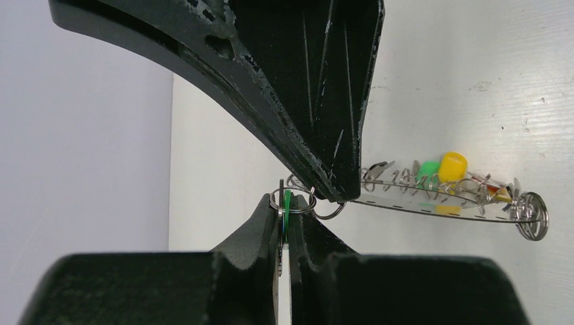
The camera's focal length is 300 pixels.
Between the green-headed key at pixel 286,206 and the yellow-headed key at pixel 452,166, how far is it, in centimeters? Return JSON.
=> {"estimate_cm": 23.9}
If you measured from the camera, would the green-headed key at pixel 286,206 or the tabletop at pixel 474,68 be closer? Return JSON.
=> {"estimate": "green-headed key"}
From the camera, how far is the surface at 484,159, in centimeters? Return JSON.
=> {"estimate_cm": 27.7}
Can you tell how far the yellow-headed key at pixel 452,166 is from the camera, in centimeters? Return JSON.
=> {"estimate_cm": 29.3}
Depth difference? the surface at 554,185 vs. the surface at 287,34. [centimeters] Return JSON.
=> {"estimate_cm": 14.7}
